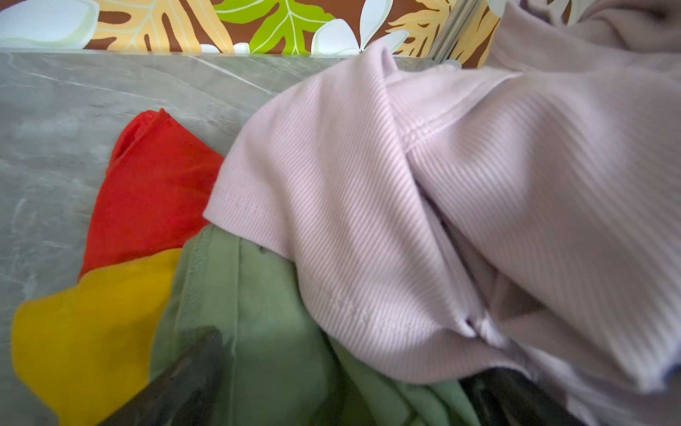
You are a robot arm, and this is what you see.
Q: Verify: TCP axis passes within 1 in of the lilac-pink garment near (474, 156).
A: no
Q: Would lining up on the red cloth near (161, 172) mean heading right?
A: no
Q: How far must you still advance to be level with the red cloth near (161, 172) in inches? Just the number.
A: 4
